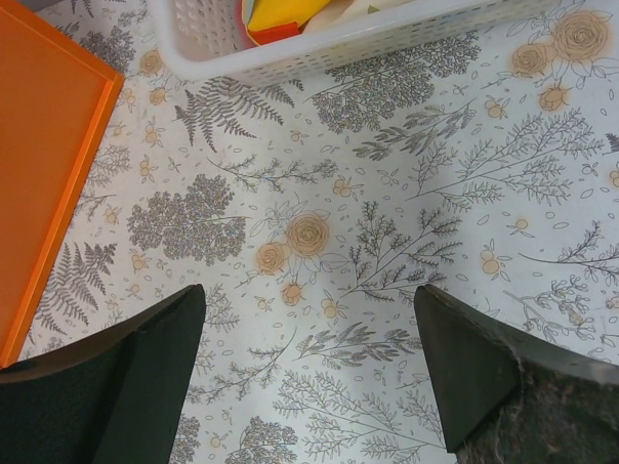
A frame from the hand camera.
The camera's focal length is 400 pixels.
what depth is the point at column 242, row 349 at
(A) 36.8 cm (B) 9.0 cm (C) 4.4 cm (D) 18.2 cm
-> A
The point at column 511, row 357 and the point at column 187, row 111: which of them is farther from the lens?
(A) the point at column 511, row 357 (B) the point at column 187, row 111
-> B
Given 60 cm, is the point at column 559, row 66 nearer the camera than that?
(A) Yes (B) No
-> A
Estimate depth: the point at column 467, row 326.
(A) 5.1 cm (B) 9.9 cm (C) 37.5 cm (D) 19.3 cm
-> B
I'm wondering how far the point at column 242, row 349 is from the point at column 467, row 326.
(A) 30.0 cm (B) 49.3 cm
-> A
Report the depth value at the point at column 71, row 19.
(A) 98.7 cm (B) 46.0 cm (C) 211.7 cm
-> B
